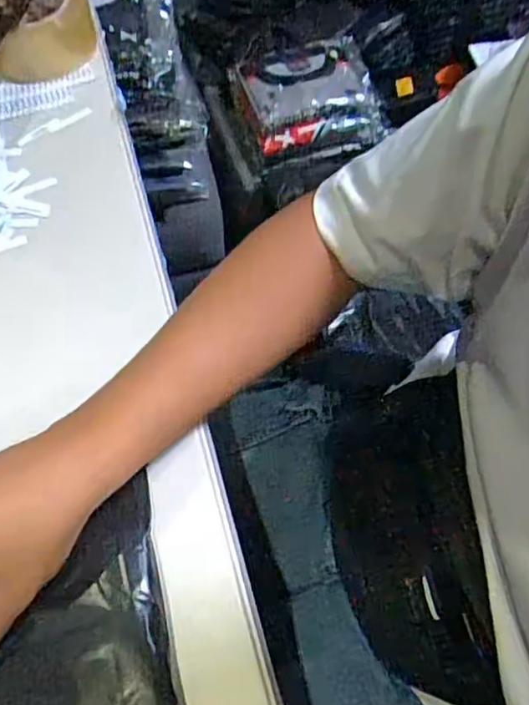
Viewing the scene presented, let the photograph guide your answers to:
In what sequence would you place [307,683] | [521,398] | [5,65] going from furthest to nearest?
1. [5,65]
2. [307,683]
3. [521,398]

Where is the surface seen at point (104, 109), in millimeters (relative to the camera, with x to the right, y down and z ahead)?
(-149, -227, 573)

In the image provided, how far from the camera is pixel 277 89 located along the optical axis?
42.14 inches

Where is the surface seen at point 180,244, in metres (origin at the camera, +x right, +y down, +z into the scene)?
(-0.134, -0.173, 0.985)

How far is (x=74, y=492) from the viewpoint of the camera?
33.7cm

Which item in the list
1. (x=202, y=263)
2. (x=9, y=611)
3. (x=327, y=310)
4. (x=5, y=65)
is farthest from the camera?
(x=202, y=263)

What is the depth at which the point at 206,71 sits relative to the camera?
45.45 inches

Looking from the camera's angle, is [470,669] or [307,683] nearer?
[470,669]

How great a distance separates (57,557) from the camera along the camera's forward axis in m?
0.329

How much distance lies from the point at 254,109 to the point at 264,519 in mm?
760

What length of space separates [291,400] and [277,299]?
0.662 ft

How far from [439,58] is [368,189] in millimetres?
982

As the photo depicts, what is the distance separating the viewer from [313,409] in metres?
0.587

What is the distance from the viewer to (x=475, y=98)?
0.345 meters

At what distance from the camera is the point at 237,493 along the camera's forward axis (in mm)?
567

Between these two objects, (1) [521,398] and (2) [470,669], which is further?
(2) [470,669]

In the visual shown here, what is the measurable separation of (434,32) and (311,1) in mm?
253

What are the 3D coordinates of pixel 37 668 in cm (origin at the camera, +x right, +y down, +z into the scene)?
(-12.5, 17.4, 34.2)

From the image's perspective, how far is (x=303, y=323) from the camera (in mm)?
423

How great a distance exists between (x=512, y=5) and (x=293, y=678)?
131.4cm

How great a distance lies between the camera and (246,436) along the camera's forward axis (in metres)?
0.583

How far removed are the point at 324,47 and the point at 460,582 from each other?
3.203 ft
